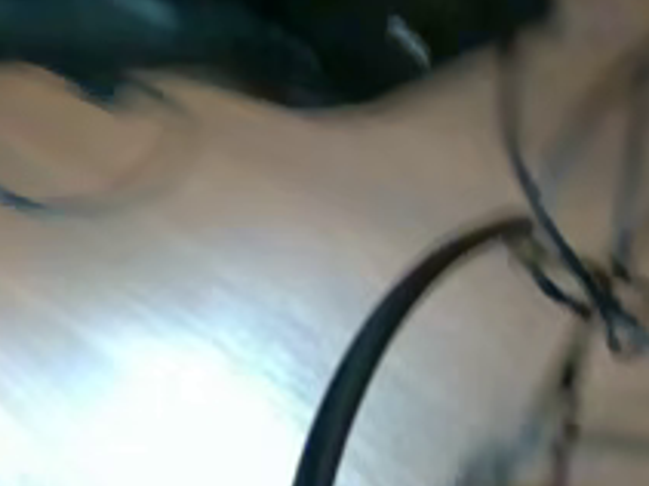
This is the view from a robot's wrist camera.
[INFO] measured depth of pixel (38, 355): 56 cm
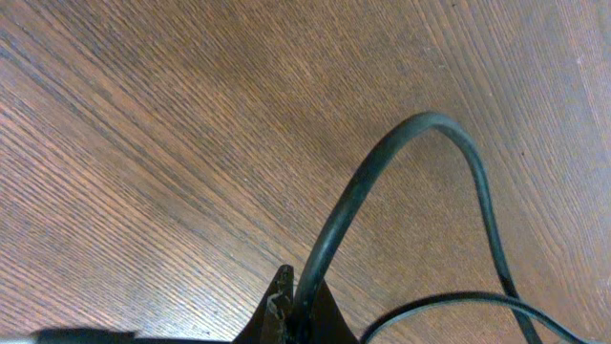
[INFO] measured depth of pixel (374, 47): 17 cm
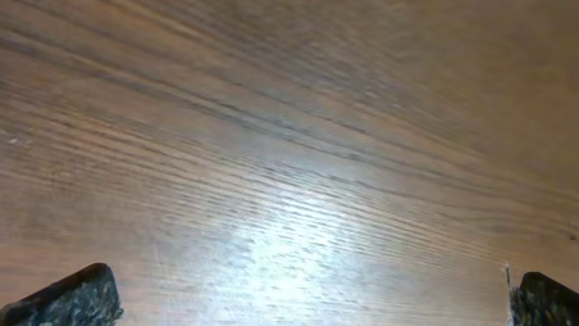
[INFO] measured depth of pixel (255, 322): 19 cm
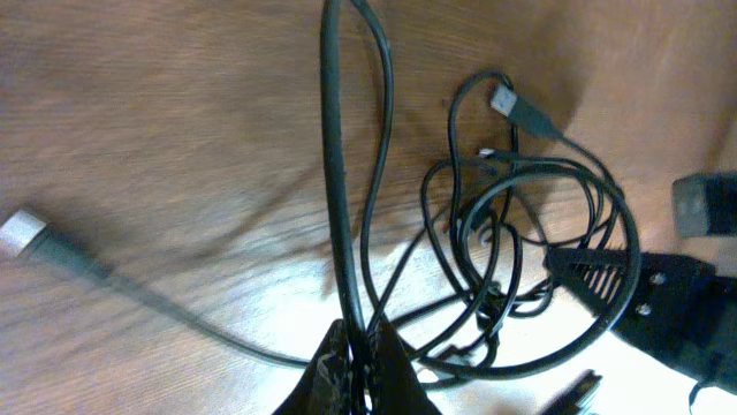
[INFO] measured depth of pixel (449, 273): 23 cm
